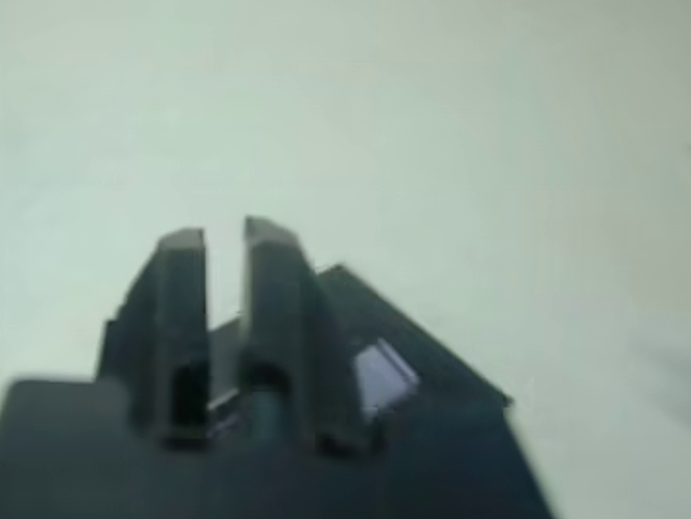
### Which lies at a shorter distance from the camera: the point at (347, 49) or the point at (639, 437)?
The point at (639, 437)

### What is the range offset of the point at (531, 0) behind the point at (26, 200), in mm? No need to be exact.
~305mm

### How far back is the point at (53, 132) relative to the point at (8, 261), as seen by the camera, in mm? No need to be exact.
~57mm

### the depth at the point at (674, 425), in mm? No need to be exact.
~185mm

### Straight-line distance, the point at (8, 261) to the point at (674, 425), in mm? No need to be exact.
~205mm

